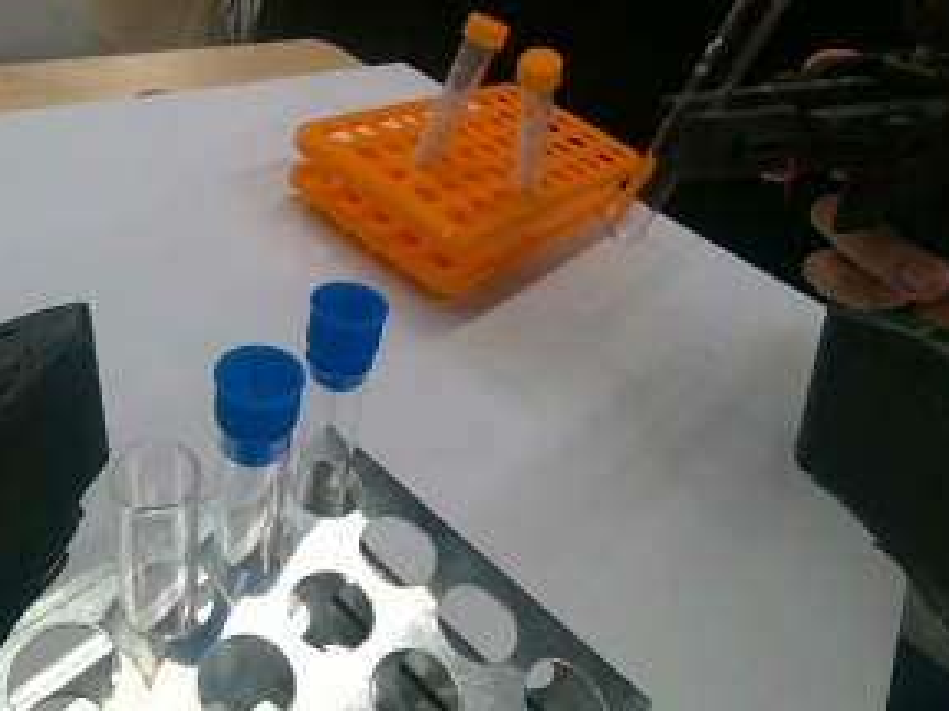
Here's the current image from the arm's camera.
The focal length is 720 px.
[request] When the orange-capped tube at [486, 31] is moved over to the blue cap at [347, 311], does it end up farther from the camera or closer to it?
[reply] closer
[request] Looking from the orange-capped tube at [486, 31] in the image, is the blue cap at [347, 311] up or down?
[reply] down
[request] Is the blue cap at [347, 311] too wide for fingers limited to a 0.036 meters opening? (Y/N)
[reply] N
